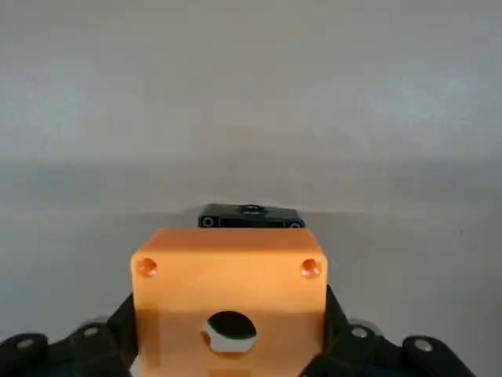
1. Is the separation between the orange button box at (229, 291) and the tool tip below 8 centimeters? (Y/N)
Y
